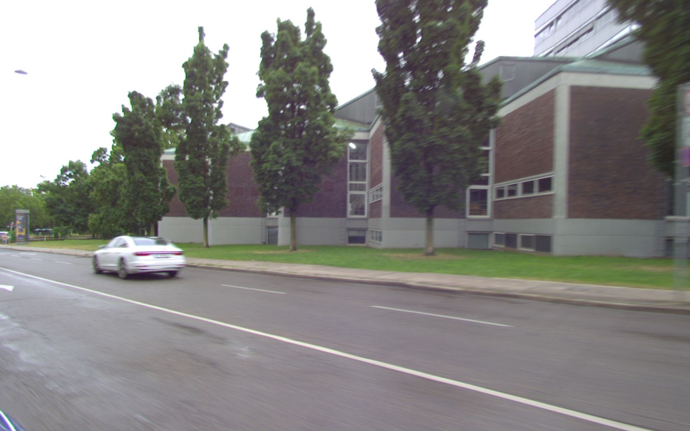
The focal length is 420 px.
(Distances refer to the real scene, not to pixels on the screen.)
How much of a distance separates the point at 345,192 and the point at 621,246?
62.1 feet

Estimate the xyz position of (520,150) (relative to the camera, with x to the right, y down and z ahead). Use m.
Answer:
(9.78, -3.51, 23.38)

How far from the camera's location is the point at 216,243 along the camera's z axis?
39147 millimetres

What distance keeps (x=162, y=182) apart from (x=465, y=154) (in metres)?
30.3

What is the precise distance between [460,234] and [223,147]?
740 inches

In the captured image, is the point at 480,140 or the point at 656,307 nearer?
the point at 656,307

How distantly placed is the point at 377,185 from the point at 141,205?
2312cm

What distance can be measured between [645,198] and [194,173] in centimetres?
3007

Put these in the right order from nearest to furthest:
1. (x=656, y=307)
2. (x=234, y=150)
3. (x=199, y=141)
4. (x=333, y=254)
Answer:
(x=656, y=307) < (x=333, y=254) < (x=199, y=141) < (x=234, y=150)

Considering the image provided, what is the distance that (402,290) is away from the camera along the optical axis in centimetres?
1197

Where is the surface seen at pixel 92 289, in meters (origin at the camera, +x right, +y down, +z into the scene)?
(-7.13, 2.05, 11.68)

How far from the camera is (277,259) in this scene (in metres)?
22.3

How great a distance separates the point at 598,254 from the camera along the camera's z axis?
64.3 ft

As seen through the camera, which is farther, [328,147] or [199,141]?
[199,141]

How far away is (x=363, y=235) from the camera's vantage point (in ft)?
109

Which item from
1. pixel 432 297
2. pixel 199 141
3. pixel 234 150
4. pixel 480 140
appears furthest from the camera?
pixel 234 150

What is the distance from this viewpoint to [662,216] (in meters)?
19.9

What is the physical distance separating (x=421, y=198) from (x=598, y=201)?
8353mm

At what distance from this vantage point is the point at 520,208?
2329 centimetres

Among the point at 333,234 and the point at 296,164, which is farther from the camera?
the point at 333,234

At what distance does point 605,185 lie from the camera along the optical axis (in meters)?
19.7

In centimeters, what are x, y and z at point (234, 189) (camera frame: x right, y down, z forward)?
(-1047, -237, 3936)

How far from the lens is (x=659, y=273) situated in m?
12.6
